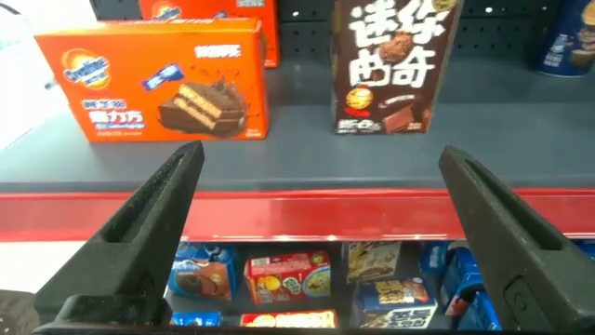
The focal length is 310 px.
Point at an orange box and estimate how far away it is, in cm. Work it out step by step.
Pixel: (160, 79)
Edge pixels: (59, 83), (263, 78)
Size in the image = √((263 − 59)² + (83 − 78)²) = 204 px
Physical size ≈ 17.7 cm
Depth = focal length × physical size ÷ size in the image = 310 × 17.7 ÷ 204 = 26.9 cm
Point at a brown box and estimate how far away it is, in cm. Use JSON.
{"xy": [393, 35], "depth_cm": 23.8}
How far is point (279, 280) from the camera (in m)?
0.562
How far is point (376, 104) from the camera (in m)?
0.274
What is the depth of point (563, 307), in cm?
6.5
